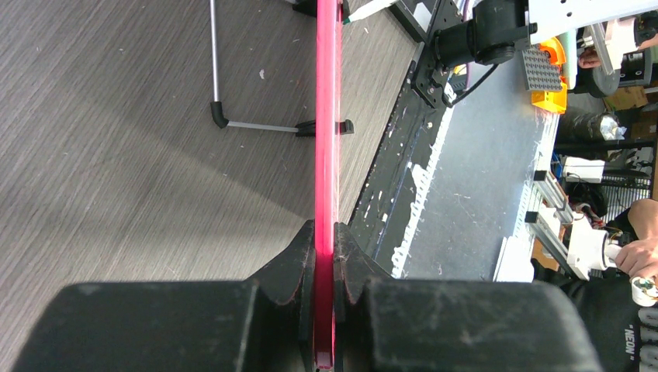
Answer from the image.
What's the approach-axis offset to the red strip from the fingertips?
0.8 centimetres
Does the hand's line of travel pass the red strip at a distance of 5 centimetres or less?
[A] No
[B] Yes
[A] No
